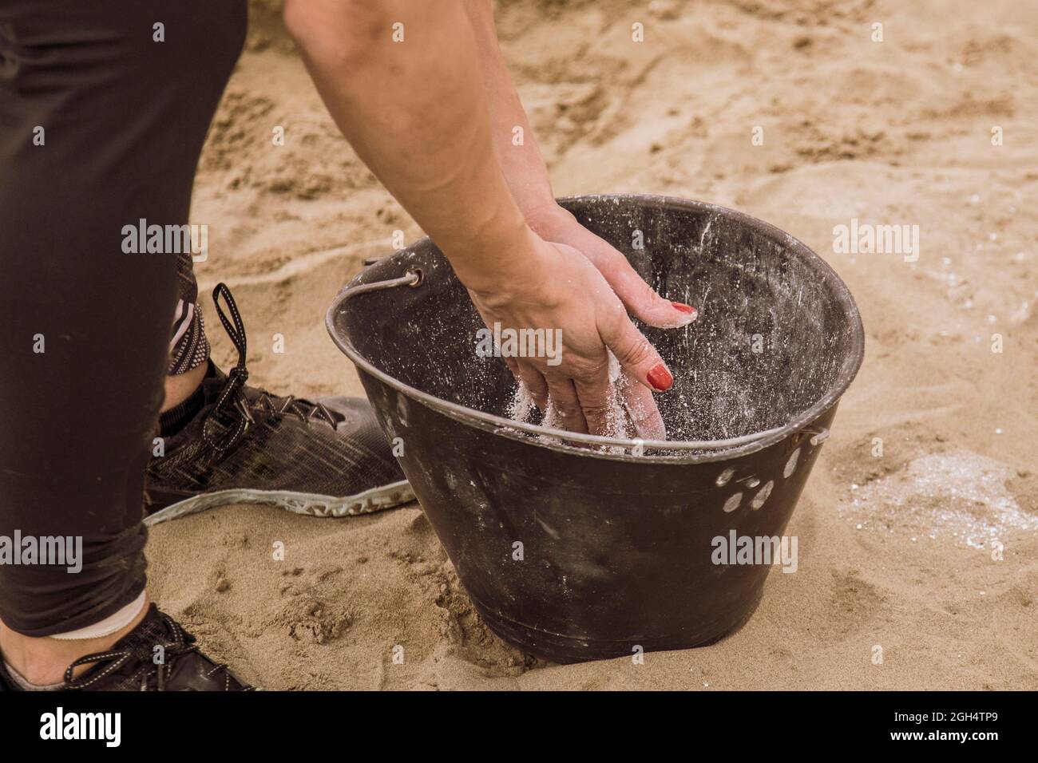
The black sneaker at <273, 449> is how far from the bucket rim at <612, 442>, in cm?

roughly 39.9 cm

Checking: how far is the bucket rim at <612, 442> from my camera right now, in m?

roughly 0.902 m

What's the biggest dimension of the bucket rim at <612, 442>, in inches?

roughly 12.3 in

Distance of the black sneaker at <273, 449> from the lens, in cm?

roughly 121.0 cm

